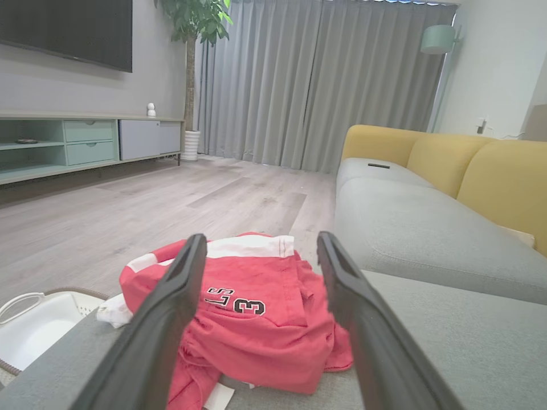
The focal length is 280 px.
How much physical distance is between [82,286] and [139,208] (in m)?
0.821

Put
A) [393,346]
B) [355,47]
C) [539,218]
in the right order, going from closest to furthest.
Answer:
[393,346], [539,218], [355,47]

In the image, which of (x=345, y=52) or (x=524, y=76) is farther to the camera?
(x=345, y=52)

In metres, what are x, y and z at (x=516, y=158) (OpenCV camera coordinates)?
(0.998, -0.191, 1.164)

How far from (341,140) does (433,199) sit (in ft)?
8.545

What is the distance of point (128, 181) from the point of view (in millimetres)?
2204

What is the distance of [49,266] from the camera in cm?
98.7

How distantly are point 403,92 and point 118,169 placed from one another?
10.772ft

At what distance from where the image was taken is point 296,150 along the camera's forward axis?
3.844m

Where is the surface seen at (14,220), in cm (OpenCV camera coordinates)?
(-129.9, 7.6, 129.4)

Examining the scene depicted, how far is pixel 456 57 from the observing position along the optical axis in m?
2.918

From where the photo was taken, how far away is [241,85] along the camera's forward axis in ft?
12.418

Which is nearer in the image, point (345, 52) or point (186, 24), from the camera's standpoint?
point (186, 24)

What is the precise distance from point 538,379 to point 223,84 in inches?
161.40

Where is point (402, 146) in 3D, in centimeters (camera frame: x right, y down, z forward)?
(123.0, -55.7, 273.2)

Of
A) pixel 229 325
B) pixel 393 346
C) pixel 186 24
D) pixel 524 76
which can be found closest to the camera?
pixel 393 346

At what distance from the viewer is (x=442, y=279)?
66.4cm

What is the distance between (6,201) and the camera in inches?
59.24

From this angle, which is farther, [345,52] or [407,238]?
[345,52]

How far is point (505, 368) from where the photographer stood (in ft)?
1.000

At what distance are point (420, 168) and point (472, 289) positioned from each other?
183.7 centimetres

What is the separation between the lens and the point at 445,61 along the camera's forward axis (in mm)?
3236

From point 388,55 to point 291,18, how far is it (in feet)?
4.109
